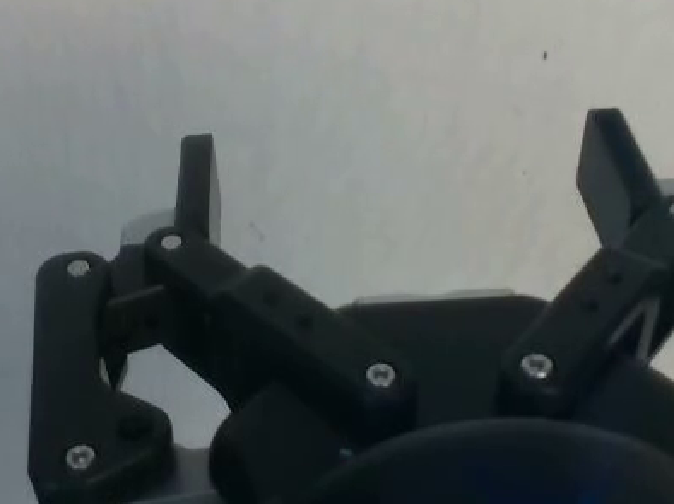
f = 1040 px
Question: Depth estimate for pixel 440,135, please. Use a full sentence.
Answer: The camera is separated from pixel 440,135 by 449 mm.

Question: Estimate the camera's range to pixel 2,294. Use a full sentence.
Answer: In this image, the depth of pixel 2,294 is roughly 465 mm.

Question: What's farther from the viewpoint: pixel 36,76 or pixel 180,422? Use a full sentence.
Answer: Between pixel 180,422 and pixel 36,76, the one that lies farther from the camera is pixel 180,422.

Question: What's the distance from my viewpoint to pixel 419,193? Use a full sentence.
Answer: The distance from the camera to pixel 419,193 is 462 mm.

